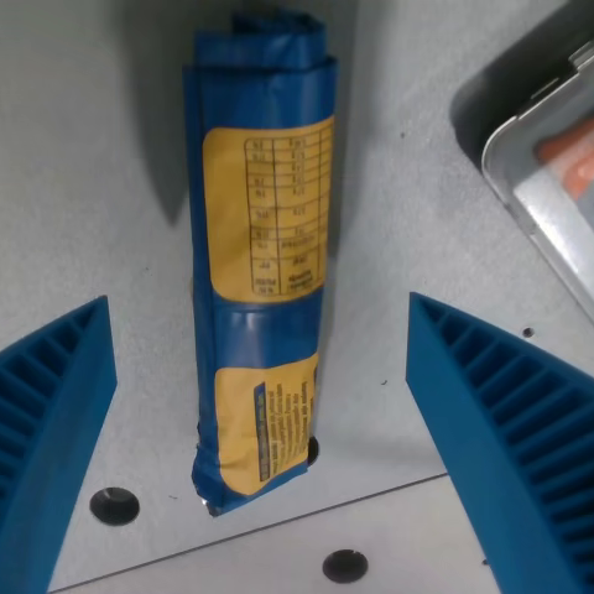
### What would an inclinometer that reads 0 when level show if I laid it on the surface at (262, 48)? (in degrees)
18

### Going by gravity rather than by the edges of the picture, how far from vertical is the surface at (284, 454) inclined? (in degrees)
55

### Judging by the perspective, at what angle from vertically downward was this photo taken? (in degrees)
28

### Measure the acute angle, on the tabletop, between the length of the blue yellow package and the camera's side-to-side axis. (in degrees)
87

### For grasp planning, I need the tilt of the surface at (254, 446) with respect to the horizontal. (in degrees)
13

